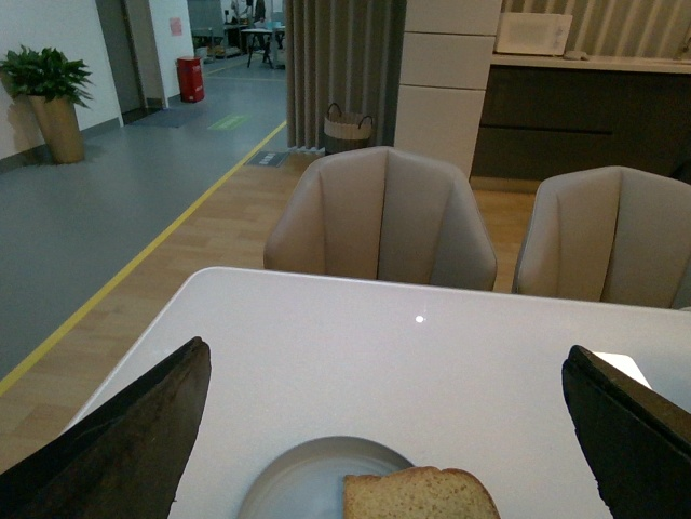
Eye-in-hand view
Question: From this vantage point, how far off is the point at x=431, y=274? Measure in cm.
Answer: Around 97.2 centimeters.

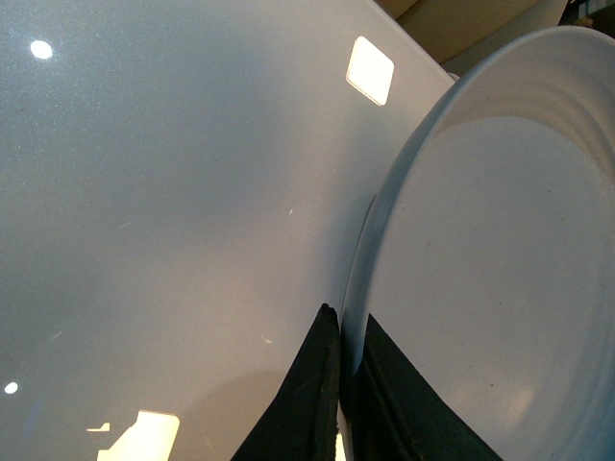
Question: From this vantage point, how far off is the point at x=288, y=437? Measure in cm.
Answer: Around 6.0 centimeters.

